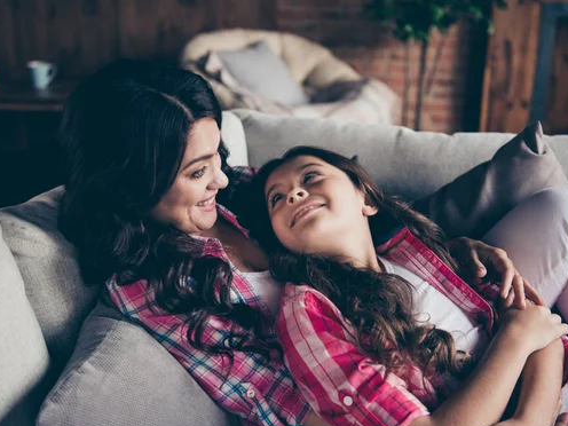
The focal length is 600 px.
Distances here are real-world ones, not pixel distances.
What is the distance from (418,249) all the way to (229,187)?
0.46 m

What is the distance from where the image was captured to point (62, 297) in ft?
3.50

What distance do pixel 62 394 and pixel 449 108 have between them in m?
3.68

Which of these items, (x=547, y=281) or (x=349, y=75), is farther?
(x=349, y=75)

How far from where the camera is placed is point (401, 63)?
4.05 meters

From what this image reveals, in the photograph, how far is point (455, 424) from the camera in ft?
2.93

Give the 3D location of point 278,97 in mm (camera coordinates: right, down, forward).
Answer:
(-28, -643, 3353)

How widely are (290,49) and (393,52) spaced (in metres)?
0.77

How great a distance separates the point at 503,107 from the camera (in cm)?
400

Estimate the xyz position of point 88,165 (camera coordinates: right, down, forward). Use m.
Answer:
(-0.34, -0.08, 1.06)

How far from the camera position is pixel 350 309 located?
3.40ft

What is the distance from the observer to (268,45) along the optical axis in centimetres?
364

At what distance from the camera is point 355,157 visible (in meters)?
1.51

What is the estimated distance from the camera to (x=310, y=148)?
1348 mm

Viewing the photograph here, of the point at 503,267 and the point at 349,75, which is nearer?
the point at 503,267

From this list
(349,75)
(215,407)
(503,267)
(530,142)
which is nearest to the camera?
(215,407)

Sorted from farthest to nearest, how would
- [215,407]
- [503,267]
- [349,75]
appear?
[349,75], [503,267], [215,407]

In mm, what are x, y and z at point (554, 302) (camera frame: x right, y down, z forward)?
(626, 208, 1373)

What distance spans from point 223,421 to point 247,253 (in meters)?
0.37

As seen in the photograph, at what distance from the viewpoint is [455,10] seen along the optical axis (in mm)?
3367

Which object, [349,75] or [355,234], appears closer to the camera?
[355,234]

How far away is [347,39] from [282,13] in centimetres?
47

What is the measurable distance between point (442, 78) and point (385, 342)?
3.39 m
